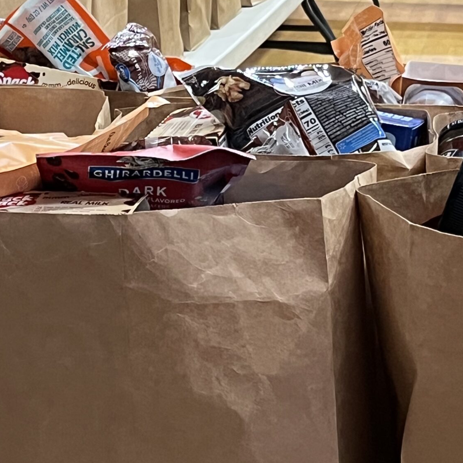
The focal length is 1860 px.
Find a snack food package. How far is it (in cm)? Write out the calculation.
Position in the image: (148, 174)
Edge pixels: (38, 170), (243, 172)
Apparent size = sqrt((243 - 38)^2 + (172 - 170)^2) = 205 px
True size ≈ 16.3 cm
Depth = focal length * true size / apparent size = 1860 * 16.3 / 205 = 147.9 cm
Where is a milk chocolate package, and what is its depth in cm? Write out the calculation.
Position in the image: (292, 102)
Edge pixels: (182, 81), (378, 121)
Apparent size = sqrt((378 - 182)^2 + (121 - 81)^2) = 200 px
True size ≈ 18.3 cm
Depth = focal length * true size / apparent size = 1860 * 18.3 / 200 = 170.2 cm
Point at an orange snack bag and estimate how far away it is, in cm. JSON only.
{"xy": [11, 160], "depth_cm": 150.7}
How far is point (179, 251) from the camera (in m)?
1.39
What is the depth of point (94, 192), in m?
1.51
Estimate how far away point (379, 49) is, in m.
2.04
